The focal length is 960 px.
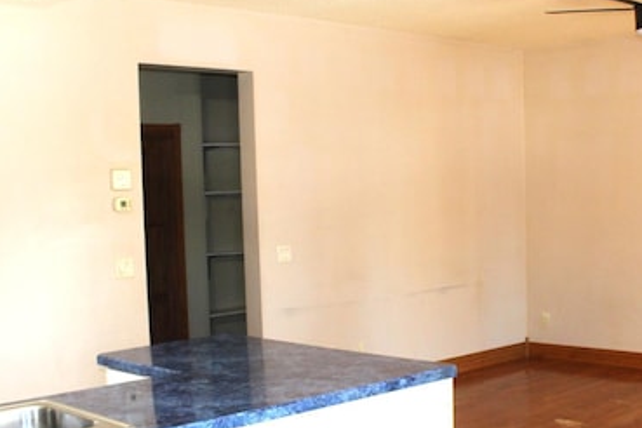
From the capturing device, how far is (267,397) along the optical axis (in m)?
2.85

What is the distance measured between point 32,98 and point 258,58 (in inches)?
62.7

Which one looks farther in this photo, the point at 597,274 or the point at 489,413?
the point at 597,274

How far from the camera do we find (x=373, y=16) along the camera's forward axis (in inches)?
264

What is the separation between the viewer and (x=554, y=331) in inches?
326

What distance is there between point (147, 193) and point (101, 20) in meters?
1.47

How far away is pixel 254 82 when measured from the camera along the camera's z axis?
6452mm

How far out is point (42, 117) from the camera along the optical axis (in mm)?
5503

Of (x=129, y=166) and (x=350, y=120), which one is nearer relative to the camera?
(x=129, y=166)

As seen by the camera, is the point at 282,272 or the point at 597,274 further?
the point at 597,274

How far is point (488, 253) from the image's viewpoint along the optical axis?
26.6 feet

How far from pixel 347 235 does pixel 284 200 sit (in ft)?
2.05

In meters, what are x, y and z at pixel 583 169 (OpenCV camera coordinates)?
(2.23, -0.38, 8.02)

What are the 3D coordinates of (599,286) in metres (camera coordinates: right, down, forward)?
(2.36, 0.61, 7.93)

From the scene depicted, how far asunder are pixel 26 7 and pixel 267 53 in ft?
5.36

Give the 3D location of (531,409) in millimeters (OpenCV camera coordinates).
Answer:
(1425, 1327, 6344)

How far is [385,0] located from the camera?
6133 millimetres

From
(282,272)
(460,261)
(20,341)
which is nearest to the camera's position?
(20,341)

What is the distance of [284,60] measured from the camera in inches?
261

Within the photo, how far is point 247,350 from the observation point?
363cm

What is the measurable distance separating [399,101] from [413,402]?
444 centimetres

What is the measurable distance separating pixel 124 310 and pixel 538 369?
3632 mm

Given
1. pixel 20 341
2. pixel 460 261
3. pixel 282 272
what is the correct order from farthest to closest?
pixel 460 261 > pixel 282 272 > pixel 20 341
